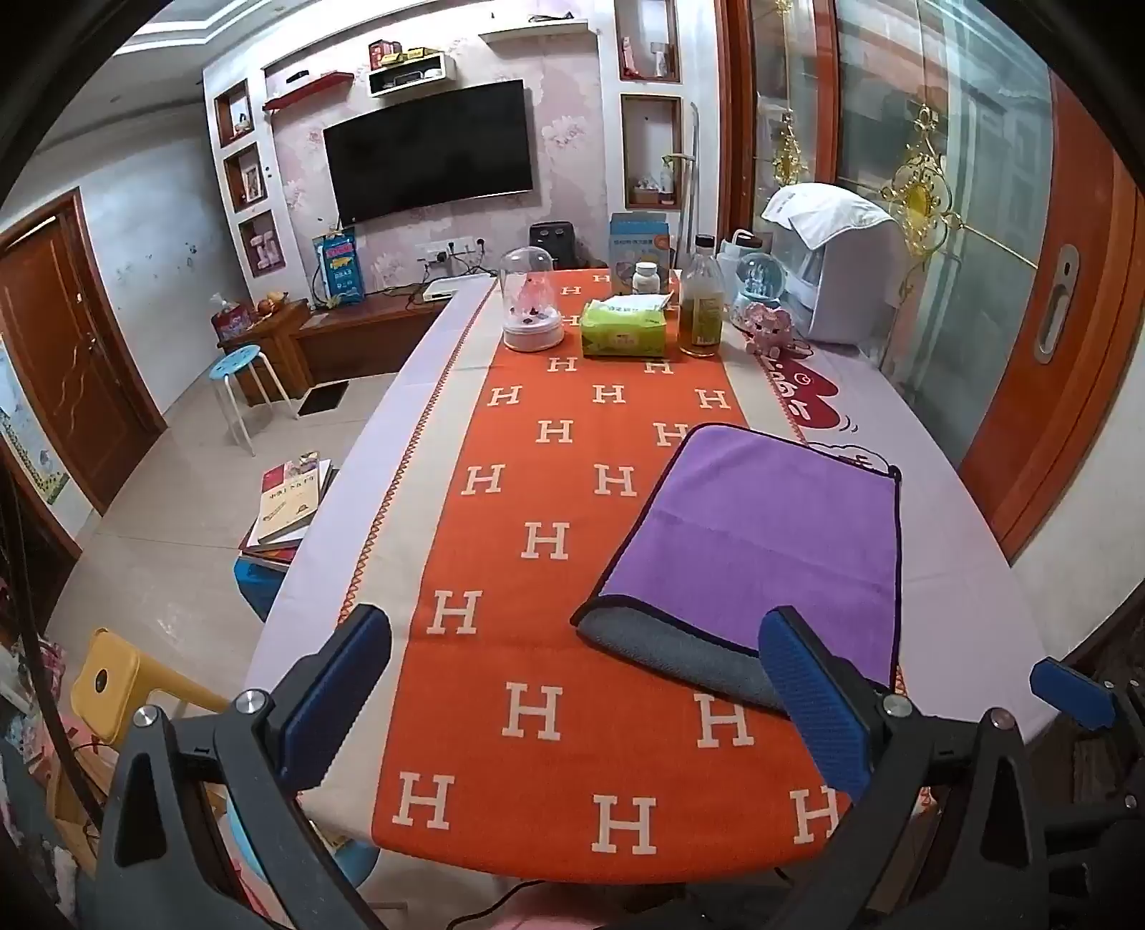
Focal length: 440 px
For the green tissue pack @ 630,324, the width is 5.4 in.
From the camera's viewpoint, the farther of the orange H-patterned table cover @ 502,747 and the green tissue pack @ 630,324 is the green tissue pack.
